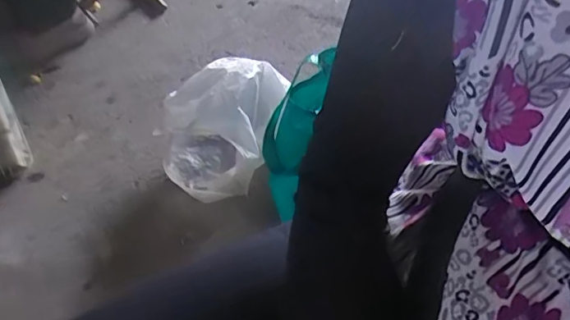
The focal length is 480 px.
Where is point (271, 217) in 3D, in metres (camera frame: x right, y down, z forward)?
(-0.024, 0.103, 0.872)

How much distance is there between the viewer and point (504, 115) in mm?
226

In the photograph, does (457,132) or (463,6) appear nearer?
(463,6)

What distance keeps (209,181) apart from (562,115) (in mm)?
786

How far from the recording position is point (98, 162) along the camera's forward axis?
3.336 ft

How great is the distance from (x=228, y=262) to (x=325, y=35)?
1105mm

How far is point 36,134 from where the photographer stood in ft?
3.60

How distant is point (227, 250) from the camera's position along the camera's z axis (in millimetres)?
386

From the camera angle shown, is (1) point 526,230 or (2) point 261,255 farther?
(2) point 261,255

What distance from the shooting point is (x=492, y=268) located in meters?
0.28

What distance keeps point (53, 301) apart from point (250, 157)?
1.328 feet

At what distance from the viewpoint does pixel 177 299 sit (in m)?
0.33

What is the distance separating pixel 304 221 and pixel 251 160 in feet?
1.91

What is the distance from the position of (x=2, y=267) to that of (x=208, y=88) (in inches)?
18.64

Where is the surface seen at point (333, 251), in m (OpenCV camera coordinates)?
(0.034, 0.064, 0.338)

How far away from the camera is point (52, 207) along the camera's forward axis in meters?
0.93

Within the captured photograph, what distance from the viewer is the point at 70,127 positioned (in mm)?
1135

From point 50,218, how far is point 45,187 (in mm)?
72

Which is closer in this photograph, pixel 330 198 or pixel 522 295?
pixel 522 295

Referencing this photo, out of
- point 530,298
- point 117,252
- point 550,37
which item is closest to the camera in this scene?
point 550,37

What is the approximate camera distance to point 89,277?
2.592ft

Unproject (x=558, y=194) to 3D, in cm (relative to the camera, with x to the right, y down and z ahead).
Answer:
(13.3, 1.7, 23.4)

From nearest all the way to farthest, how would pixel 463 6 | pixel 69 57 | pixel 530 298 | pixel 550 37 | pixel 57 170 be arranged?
pixel 550 37, pixel 463 6, pixel 530 298, pixel 57 170, pixel 69 57
